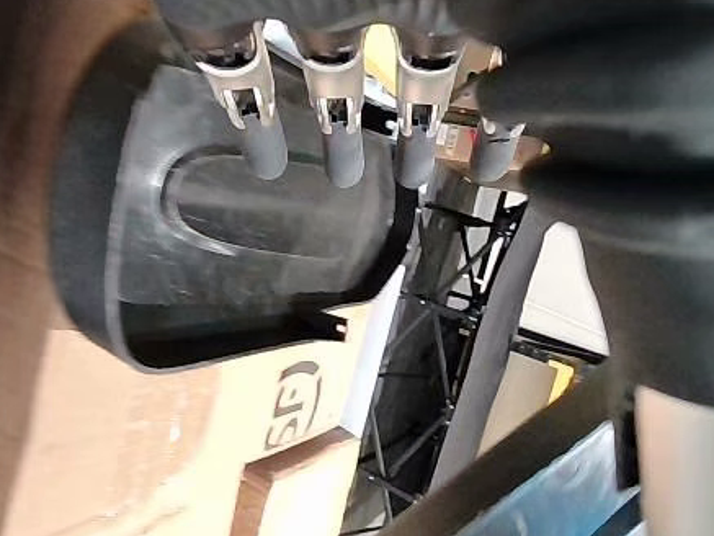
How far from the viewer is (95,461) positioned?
26.1 cm

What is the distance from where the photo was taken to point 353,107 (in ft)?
0.494

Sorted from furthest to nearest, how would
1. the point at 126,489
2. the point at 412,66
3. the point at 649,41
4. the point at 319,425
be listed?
the point at 319,425, the point at 126,489, the point at 412,66, the point at 649,41

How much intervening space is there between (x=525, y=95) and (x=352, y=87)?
0.300 ft

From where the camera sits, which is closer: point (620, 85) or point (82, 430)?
point (620, 85)

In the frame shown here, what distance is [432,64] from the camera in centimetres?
12.4

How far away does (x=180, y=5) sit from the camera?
3.45 inches

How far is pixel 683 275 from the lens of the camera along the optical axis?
5.4 cm

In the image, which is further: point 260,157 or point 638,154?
point 260,157

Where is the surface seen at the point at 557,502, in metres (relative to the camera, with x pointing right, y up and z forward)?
(0.053, -0.061, 0.127)

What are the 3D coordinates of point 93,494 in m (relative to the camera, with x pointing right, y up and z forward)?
(-0.134, -0.116, 0.267)

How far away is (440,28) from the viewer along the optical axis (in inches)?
3.30

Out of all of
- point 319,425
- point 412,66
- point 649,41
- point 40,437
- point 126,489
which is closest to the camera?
point 649,41

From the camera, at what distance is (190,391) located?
309 mm

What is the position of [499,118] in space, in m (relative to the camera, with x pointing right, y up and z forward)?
(0.021, 0.022, 0.069)

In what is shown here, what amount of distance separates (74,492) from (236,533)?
0.656 feet

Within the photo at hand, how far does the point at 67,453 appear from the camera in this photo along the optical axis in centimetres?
24.3

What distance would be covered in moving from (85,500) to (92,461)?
0.023m

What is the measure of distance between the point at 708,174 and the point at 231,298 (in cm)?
25.9

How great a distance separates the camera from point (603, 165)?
0.192ft

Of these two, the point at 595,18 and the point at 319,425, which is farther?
the point at 319,425

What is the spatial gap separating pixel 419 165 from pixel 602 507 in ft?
0.385

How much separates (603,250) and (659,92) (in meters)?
0.022
